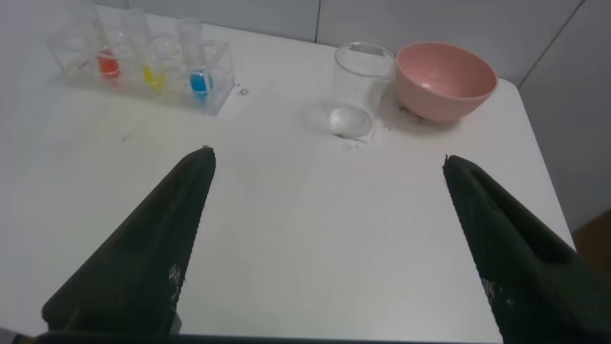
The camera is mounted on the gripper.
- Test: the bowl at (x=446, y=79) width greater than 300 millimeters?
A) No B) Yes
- A) No
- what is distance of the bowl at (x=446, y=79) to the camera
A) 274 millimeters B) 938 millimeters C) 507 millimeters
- C) 507 millimeters
